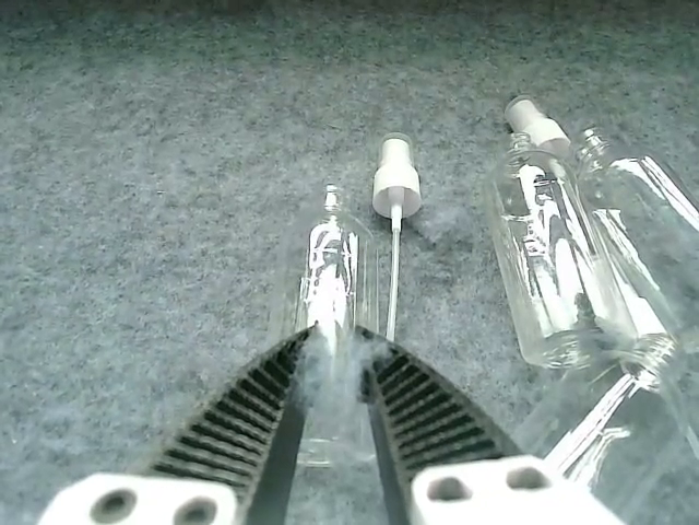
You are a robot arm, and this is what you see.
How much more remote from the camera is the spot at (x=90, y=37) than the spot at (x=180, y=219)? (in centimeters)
approx. 6.5 centimeters
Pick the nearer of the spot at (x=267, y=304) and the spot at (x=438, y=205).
the spot at (x=267, y=304)
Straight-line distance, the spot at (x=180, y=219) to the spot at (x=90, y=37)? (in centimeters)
approx. 15.3 centimeters
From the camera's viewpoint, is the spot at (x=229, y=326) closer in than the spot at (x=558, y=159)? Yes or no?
yes
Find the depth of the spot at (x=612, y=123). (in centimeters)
approx. 28.8 centimeters
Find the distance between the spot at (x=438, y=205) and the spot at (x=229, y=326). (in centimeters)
approx. 11.8 centimeters
